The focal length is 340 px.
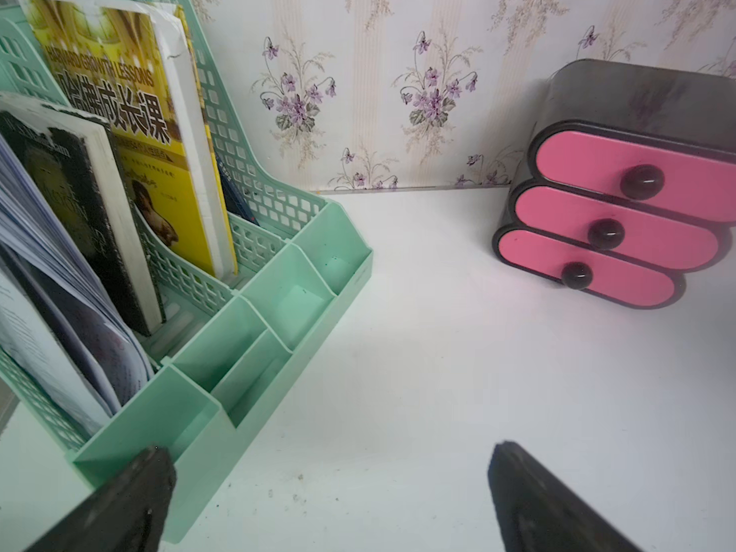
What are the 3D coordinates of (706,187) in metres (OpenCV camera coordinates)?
(0.283, -0.070, 0.315)

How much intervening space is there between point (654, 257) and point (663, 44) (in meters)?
0.32

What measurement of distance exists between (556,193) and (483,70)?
0.726ft

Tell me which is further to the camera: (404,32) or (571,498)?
(404,32)

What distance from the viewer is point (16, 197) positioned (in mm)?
160

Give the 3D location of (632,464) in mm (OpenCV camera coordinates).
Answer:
(232, 156, 328)

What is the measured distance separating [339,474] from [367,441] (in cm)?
3.7

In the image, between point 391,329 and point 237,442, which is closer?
point 237,442

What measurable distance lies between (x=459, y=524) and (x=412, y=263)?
27.6cm

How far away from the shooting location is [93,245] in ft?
0.99

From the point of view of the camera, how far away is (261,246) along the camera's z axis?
0.38m

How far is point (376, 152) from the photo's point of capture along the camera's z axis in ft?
1.79

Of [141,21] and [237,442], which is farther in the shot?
[237,442]

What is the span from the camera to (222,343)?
30.8 centimetres

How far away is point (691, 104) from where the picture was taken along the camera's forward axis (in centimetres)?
36.9

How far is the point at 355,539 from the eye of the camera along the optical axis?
0.27 m

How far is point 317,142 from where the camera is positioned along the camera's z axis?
0.52 m

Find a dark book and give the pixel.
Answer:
(76, 207)
